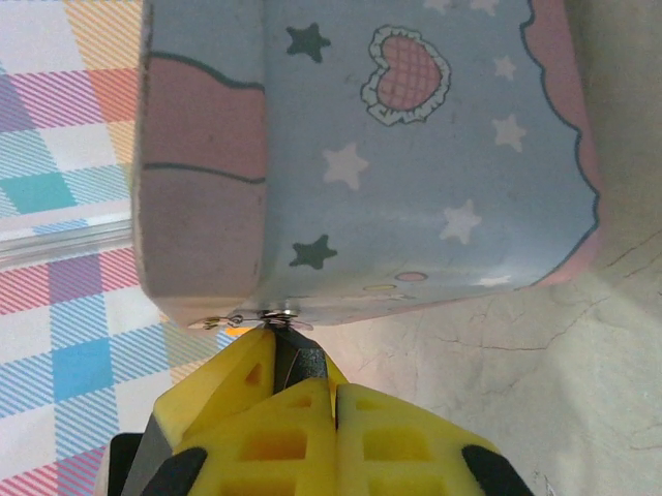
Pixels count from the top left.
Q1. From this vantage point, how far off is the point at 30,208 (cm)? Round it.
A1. approximately 69 cm

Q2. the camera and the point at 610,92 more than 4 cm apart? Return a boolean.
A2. true

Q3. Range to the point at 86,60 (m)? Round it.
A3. approximately 0.52 m

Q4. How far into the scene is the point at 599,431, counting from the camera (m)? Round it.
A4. approximately 0.11 m

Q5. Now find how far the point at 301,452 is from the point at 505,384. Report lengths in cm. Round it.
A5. approximately 10 cm

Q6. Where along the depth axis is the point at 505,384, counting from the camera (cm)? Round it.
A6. approximately 15 cm

